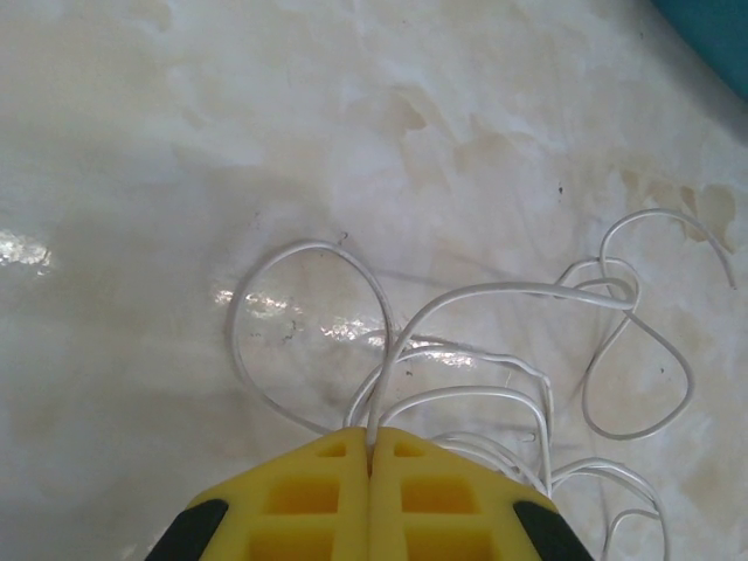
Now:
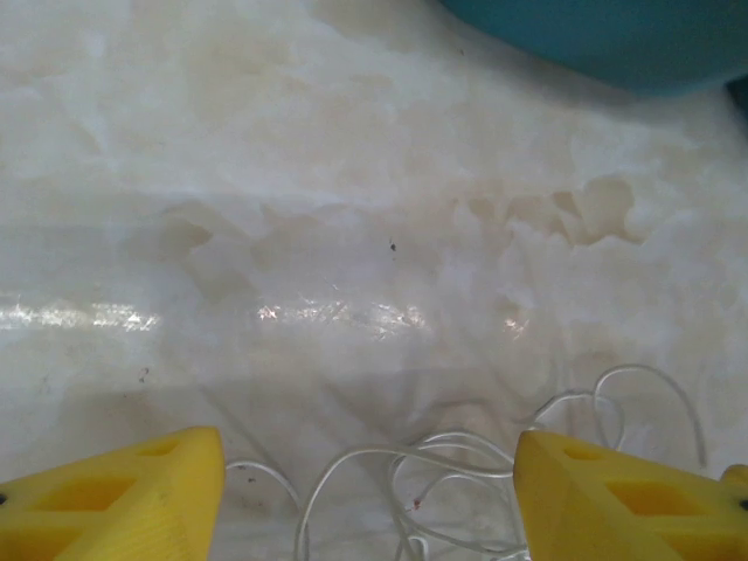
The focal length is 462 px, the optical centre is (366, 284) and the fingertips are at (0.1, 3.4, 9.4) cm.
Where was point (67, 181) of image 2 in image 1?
[319, 28]
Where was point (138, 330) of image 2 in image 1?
[346, 195]
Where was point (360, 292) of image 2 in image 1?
[530, 222]
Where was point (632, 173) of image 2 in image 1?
[738, 190]
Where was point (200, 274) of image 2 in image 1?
[409, 157]
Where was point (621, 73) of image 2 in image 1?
out of view
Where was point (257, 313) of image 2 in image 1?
[448, 211]
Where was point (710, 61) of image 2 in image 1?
out of view
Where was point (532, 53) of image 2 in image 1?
[701, 53]
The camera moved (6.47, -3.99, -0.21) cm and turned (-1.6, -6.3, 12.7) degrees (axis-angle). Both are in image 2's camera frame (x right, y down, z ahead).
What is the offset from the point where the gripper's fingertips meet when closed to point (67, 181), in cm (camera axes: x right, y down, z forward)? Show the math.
Same point in image 1: (319, 28)
Lens distortion: small
With the camera's turn undone = (319, 28) rotated by (1.6, 6.3, -12.7) degrees = (313, 25)
Parallax in x = 313 - 67 = 246 px
Pixels from centre = 313 - 366 = -53 px
Depth = (focal length · move right - pixels from centre · move ahead) / parallax = (462 · 6.47 - (-53) · (-0.21)) / 246 = (2989.14 - 11.13) / 246 = 2978.01 / 246 = 12.1 cm
Right of the camera ≈ -8.0 cm
Down from the camera ≈ -2.7 cm
From the fingertips = (right, down, depth) - fingertips = (-8.0, -2.7, 12.1) - (0.1, 3.4, 9.4) = (-8.1, -6.1, 2.7) cm
Is that point where the fingertips would close? no
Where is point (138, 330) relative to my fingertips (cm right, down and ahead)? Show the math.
Same point in image 1: (346, 195)
Lens distortion: small
With the camera's turn undone = (346, 195) rotated by (1.6, 6.3, -12.7) degrees = (376, 183)
Parallax in x = 376 - 138 = 238 px
Pixels from centre = 376 - 366 = 10 px
Depth = (focal length · move right - pixels from centre · move ahead) / parallax = (462 · 6.47 - 10 · (-0.21)) / 238 = (2989.14 - (-2.1)) / 238 = 2991.24 / 238 = 12.6 cm
Right of the camera = (x - centre x) · depth / focal length = (138 - 366) · 12.6 / 462 = -6.2 cm
Down from the camera = (y - centre y) · depth / focal length = (330 - 284) · 12.6 / 462 = 1.3 cm
From the fingertips = (right, down, depth) - fingertips = (-6.2, 1.3, 12.6) - (0.1, 3.4, 9.4) = (-6.3, -2.1, 3.2) cm
Is that point where the fingertips would close? no
